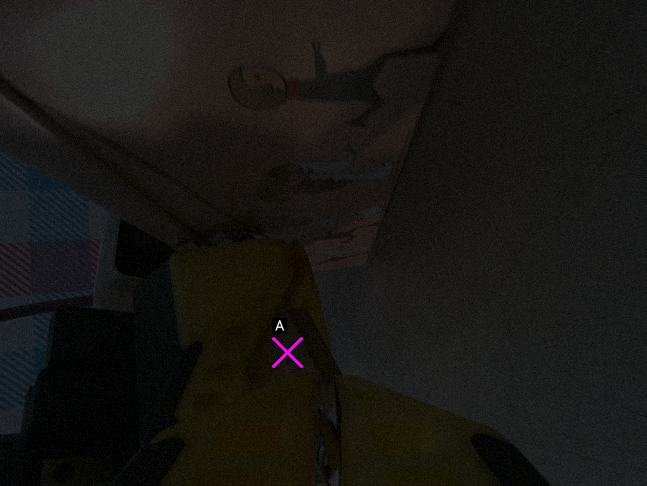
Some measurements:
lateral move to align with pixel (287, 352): 1.0 centimeters left.
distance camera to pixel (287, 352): 11.2 centimeters.
